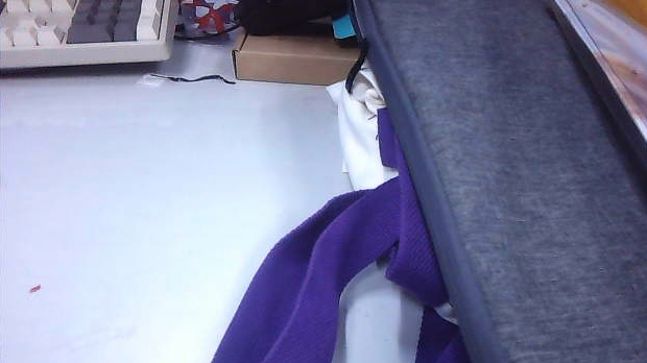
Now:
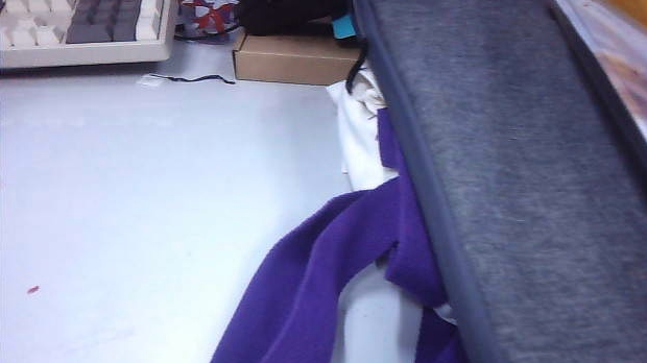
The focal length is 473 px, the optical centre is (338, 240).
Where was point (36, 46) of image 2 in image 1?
[36, 46]
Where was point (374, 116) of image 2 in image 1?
[374, 116]
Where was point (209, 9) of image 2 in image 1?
[209, 9]
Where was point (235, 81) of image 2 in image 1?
[235, 81]
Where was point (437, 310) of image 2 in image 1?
[438, 309]
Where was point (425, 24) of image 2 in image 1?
[425, 24]
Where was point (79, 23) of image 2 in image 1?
[80, 23]
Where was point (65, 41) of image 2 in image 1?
[65, 41]
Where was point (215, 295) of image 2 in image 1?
[216, 295]
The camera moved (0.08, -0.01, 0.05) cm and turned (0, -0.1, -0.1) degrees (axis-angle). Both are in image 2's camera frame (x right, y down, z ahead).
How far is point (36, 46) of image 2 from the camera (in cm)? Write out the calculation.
In image 1: (36, 46)
Lens distortion: small
Without the rotation = (36, 46) rotated by (0, 0.1, 0.1) degrees = (37, 46)
Disparity in x = 37 - 36 = 1 px, too small to triangulate
Depth by eye ≈ 40.9 cm
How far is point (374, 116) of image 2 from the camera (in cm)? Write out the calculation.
In image 1: (374, 116)
Lens distortion: small
Without the rotation = (374, 116) rotated by (0, 0.1, 0.1) degrees = (375, 116)
Disparity in x = 375 - 374 = 1 px, too small to triangulate
Depth by eye ≈ 31.3 cm
